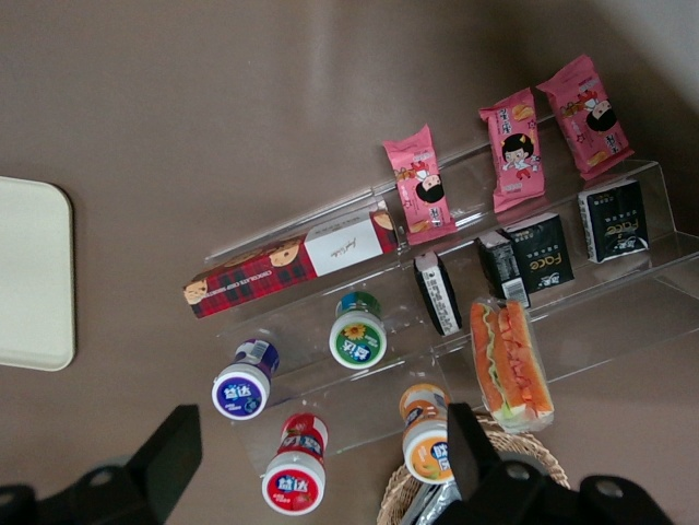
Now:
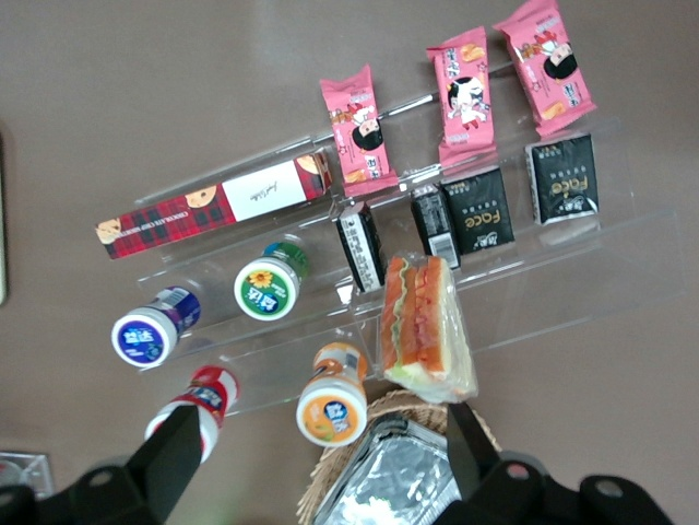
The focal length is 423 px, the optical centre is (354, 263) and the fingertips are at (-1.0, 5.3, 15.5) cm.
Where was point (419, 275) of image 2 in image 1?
[502, 319]
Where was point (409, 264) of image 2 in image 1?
[489, 309]
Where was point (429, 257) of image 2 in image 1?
[506, 301]
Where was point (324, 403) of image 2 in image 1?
[431, 444]
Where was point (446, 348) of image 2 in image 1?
[545, 389]
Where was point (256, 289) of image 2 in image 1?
[350, 341]
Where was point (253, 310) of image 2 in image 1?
[348, 360]
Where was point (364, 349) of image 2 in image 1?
[446, 388]
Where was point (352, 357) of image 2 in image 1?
[439, 396]
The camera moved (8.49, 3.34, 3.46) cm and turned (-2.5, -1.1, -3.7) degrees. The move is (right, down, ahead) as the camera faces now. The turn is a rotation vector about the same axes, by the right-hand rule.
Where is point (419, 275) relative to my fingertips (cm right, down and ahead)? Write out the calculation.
In image 1: (502, 319)
Lens distortion: small
With the camera's turn undone = (502, 319) rotated by (2.5, 1.1, 3.7) degrees = (507, 310)
Shift in x = 507 - 419 = 88 px
Pixels from centre = 507 - 354 = 153 px
Depth = (focal length * move right - pixels from centre * move ahead) / shift = (423 * 8.49 - 153 * 3.46) / 88 = (3591.27 - 529.38) / 88 = 3061.89 / 88 = 34.8 cm
Right of the camera = (x - centre x) * depth / focal length = (419 - 354) * 34.8 / 423 = 5.3 cm
Down from the camera = (y - centre y) * depth / focal length = (275 - 263) * 34.8 / 423 = 1.0 cm
From the fingertips = (right, down, depth) - fingertips = (5.3, 1.0, 34.8) - (-1.0, 5.3, 15.5) = (6.3, -4.3, 19.3) cm
Between the fingers? no
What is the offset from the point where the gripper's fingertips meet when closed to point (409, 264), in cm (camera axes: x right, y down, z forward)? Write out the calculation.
In image 1: (489, 309)
Lens distortion: small
With the camera's turn undone = (489, 309) rotated by (2.5, 1.1, 3.7) degrees = (495, 300)
Shift in x = 495 - 409 = 86 px
Pixels from centre = 495 - 354 = 141 px
Depth = (focal length * move right - pixels from centre * move ahead) / shift = (423 * 8.49 - 141 * 3.46) / 86 = (3591.27 - 487.86) / 86 = 3103.41 / 86 = 36.1 cm
Right of the camera = (x - centre x) * depth / focal length = (409 - 354) * 36.1 / 423 = 4.7 cm
Down from the camera = (y - centre y) * depth / focal length = (264 - 263) * 36.1 / 423 = 0.1 cm
From the fingertips = (right, down, depth) - fingertips = (4.7, 0.1, 36.1) - (-1.0, 5.3, 15.5) = (5.7, -5.2, 20.6) cm
Between the fingers? no
